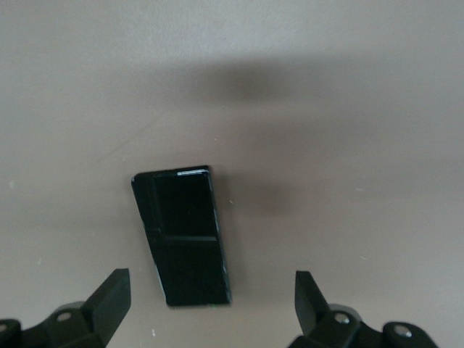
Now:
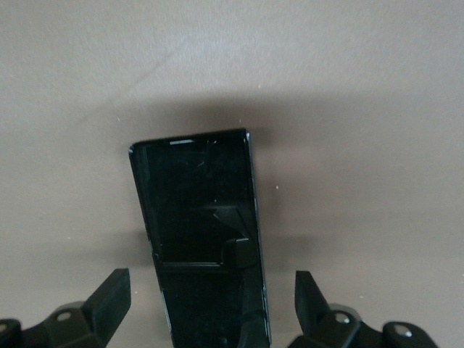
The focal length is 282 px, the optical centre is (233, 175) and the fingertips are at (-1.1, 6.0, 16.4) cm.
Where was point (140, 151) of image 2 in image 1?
[139, 182]
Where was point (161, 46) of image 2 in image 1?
[149, 115]
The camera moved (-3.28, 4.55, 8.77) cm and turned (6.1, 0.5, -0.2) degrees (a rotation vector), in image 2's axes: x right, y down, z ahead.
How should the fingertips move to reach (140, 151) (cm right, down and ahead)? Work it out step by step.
Match in image 1: (139, 182)
Lens distortion: small
Without the rotation = (139, 182) rotated by (-6.1, -0.5, 0.2) degrees = (135, 212)
Parallax in y = 212 - 151 = 61 px
Pixels from centre = 212 - 175 = 37 px
Depth = (focal length * move down - pixels from centre * move ahead) / parallax = (282 * 4.55 - 37 * 8.77) / 61 = (1283.1 - 324.49) / 61 = 958.61 / 61 = 15.7 cm
Right of the camera = (x - centre x) * depth / focal length = (140 - 233) * 15.7 / 282 = -5.2 cm
Down from the camera = (y - centre y) * depth / focal length = (151 - 175) * 15.7 / 282 = -1.3 cm
From the fingertips = (right, down, depth) - fingertips = (-5.2, -1.3, 15.7) - (-1.1, 6.0, 16.4) = (-4.1, -7.3, -0.7) cm
If I closed now, would that point be between the fingertips? no
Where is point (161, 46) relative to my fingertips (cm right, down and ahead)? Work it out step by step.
Match in image 1: (149, 115)
Lens distortion: small
Without the rotation = (149, 115) rotated by (-6.1, -0.5, 0.2) degrees = (148, 145)
Parallax in y = 145 - 46 = 99 px
Pixels from centre = 145 - 175 = -30 px
Depth = (focal length * move down - pixels from centre * move ahead) / parallax = (282 * 4.55 - (-30) * 8.77) / 99 = (1283.1 - (-263.1)) / 99 = 1546.2 / 99 = 15.6 cm
Right of the camera = (x - centre x) * depth / focal length = (161 - 233) * 15.6 / 282 = -4.0 cm
Down from the camera = (y - centre y) * depth / focal length = (46 - 175) * 15.6 / 282 = -7.1 cm
From the fingertips = (right, down, depth) - fingertips = (-4.0, -7.1, 15.6) - (-1.1, 6.0, 16.4) = (-2.9, -13.1, -0.8) cm
If I closed now, would that point be between the fingertips? no
